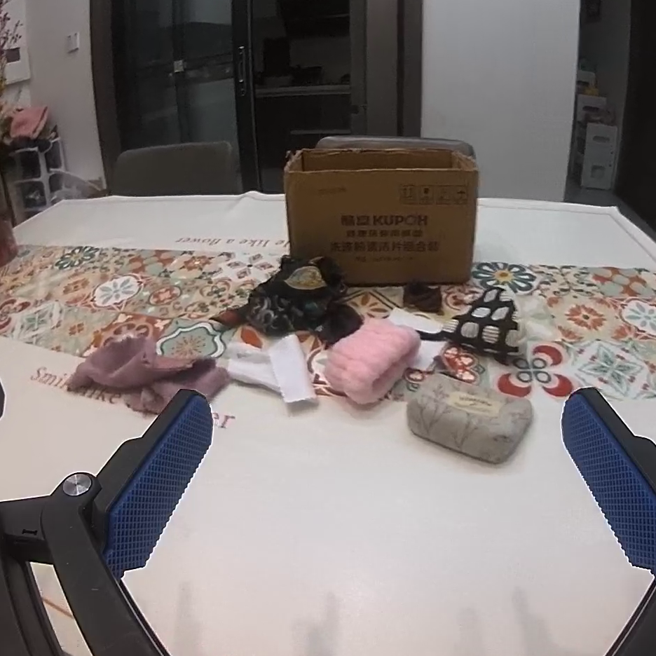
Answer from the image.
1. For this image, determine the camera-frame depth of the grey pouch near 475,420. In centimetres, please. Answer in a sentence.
In camera coordinates, the grey pouch near 475,420 has a depth of 31.1 centimetres.
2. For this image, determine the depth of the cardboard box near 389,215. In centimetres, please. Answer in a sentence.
In camera coordinates, the cardboard box near 389,215 has a depth of 51.1 centimetres.
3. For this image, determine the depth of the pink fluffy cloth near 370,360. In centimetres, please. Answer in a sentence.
In camera coordinates, the pink fluffy cloth near 370,360 has a depth of 36.2 centimetres.
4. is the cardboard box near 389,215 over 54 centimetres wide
No
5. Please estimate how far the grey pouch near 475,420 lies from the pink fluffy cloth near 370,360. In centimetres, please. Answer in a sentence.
The straight-line distance between the grey pouch near 475,420 and the pink fluffy cloth near 370,360 is 10.4 centimetres.
